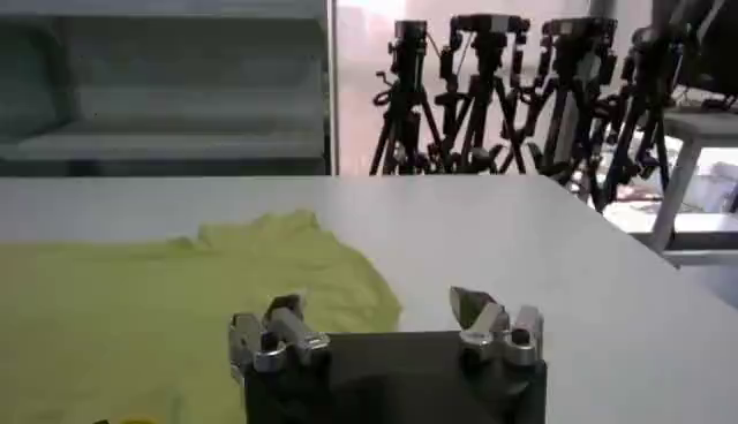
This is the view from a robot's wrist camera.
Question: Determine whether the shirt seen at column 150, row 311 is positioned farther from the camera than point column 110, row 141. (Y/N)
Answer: N

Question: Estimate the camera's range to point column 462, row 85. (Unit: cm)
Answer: about 126.4 centimeters

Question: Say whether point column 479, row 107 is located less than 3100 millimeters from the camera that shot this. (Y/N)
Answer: Y

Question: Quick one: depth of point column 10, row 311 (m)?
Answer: about 0.341 meters

